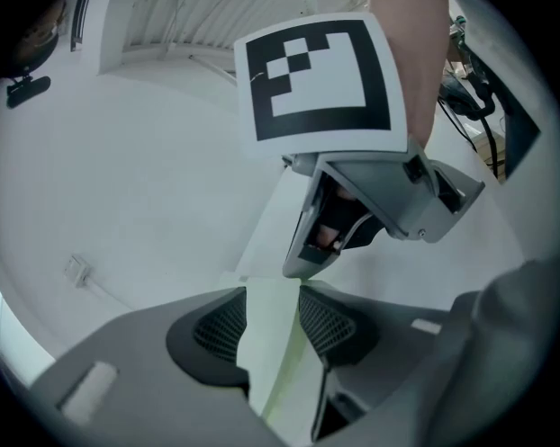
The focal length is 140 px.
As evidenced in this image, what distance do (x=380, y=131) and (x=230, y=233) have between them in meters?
0.601

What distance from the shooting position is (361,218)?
0.322 ft

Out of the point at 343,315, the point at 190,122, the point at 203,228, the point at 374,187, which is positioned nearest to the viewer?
the point at 343,315

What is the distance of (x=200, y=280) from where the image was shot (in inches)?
17.28

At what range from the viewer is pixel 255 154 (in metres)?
0.070

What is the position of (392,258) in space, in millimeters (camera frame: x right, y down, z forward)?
(197, 61, 196)

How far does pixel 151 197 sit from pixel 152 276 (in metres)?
0.297

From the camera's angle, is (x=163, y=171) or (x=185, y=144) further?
(x=185, y=144)

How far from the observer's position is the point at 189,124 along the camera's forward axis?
594mm

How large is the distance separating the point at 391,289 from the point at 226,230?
0.577 metres

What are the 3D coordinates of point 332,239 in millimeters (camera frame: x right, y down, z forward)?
(43, 13, 108)

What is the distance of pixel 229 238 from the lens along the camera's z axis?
56.6 cm

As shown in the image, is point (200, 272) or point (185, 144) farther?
point (185, 144)

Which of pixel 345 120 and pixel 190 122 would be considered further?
pixel 190 122

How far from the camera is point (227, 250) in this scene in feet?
1.786

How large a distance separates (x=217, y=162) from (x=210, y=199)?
0.766ft

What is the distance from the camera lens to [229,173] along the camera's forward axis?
0.676 meters

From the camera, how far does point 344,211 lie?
0.099m

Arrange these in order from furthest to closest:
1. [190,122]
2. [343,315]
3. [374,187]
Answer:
[190,122] > [374,187] > [343,315]

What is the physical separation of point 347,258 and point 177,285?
0.531 metres

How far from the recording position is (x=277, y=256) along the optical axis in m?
0.342

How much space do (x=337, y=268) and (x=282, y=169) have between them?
2.936ft

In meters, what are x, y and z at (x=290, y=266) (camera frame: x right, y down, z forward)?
(0.010, 0.042, 0.129)
